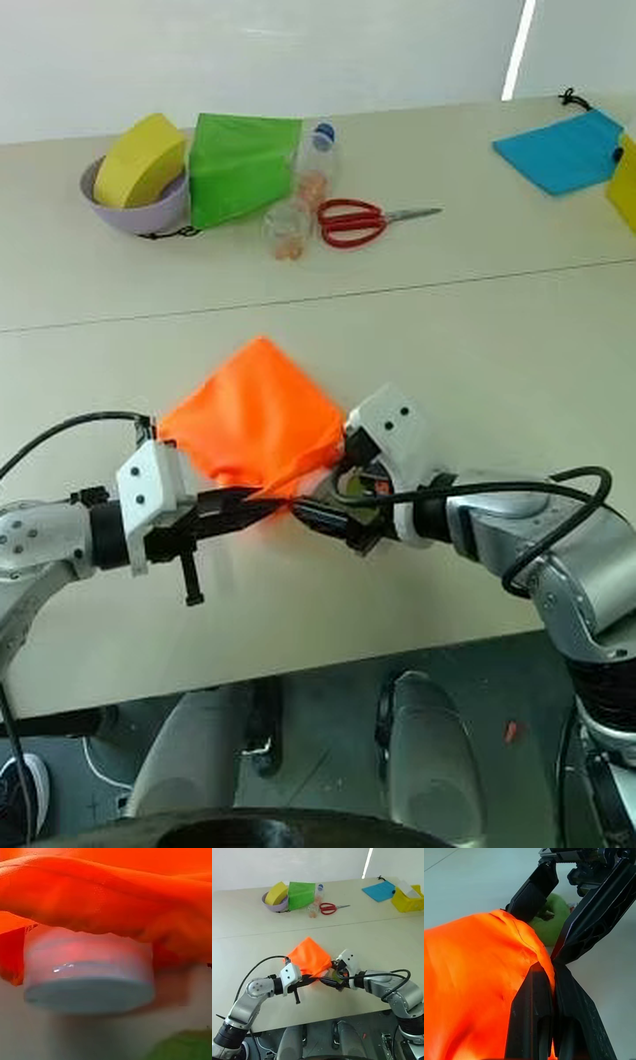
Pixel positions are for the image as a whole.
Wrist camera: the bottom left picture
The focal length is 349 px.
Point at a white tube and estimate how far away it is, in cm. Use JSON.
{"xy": [88, 979], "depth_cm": 8.2}
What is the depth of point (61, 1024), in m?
0.114
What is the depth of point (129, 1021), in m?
0.108
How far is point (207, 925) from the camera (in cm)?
7.6
